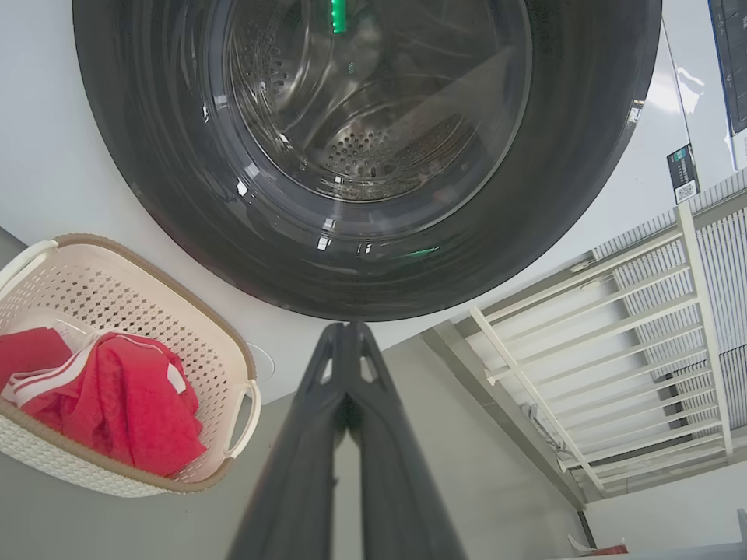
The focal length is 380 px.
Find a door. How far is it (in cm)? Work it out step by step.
Location: (159, 195)
Opposite edges: (113, 160), (618, 160)
Apparent size = 618 - 113 = 505 px
Real size ≈ 47.7 cm
Distance = focal length × real size / apparent size = 380 × 47.7 / 505 = 35.9 cm
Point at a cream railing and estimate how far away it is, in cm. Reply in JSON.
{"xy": [594, 365], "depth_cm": 180.4}
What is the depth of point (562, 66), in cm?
31.4
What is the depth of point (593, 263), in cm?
159.1
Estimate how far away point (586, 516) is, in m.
2.342
